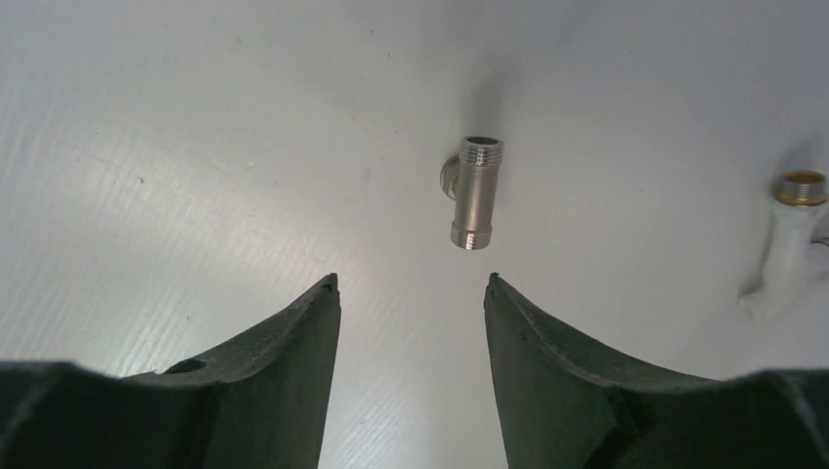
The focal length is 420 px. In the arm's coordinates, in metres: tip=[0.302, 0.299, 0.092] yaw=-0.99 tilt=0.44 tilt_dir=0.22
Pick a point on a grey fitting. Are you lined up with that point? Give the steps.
Grey fitting: pixel (470, 170)
Where the gripper would land: (389, 195)
Offset right in the picture ≈ 0.035 m
Offset up in the picture ≈ 0.021 m
Picture right, in the arm's axes = (cos(yaw), sin(yaw)) = (cos(-0.99), sin(-0.99)) = (0.549, -0.836)
Picture up, in the arm's axes = (-sin(yaw), cos(yaw)) = (0.836, 0.549)
Move = offset right × picture right + offset up × picture up = 0.035 × (0.549, -0.836) + 0.021 × (0.836, 0.549) = (0.037, -0.018) m
Goal = tip + move = (0.302, 0.299) + (0.037, -0.018) = (0.339, 0.281) m
Distance to move = √(0.037² + (-0.018)²) = 0.041 m
Lined up (within 0.02 m)? 0.041 ≥ 0.02, so no
